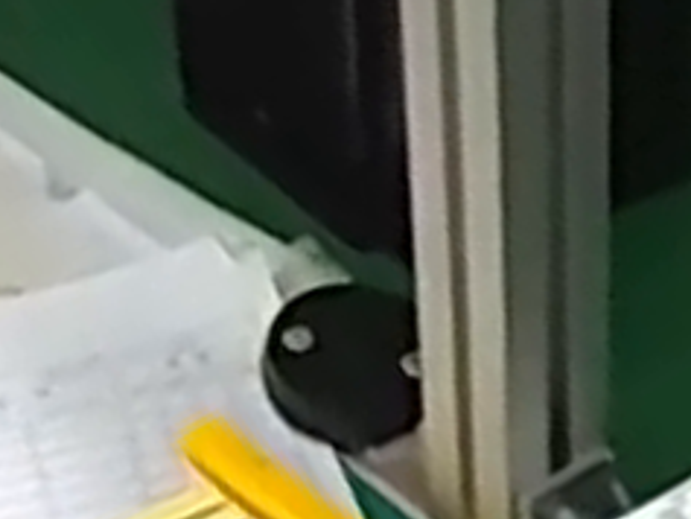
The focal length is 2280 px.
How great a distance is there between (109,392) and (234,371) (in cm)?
4.1

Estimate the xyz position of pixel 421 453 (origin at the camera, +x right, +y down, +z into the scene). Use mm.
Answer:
(24, 60, 712)

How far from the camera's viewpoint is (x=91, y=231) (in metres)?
0.84

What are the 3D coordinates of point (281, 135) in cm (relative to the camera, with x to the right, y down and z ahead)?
(-2.4, -4.7, 86.5)

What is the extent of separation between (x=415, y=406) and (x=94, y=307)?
11.8cm

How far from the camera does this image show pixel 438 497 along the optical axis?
70.5cm

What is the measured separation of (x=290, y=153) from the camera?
869 mm

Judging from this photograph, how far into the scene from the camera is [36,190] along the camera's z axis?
0.85 meters

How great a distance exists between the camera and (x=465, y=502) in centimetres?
69.9

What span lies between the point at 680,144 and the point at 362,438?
0.654ft

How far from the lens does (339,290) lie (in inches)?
30.43

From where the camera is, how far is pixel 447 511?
0.70 m

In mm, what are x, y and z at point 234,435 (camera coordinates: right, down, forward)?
(-35, 56, 733)

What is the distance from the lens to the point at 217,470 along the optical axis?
0.72 meters

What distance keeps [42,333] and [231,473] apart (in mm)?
94

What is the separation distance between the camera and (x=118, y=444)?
2.440 feet

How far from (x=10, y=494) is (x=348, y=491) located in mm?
105
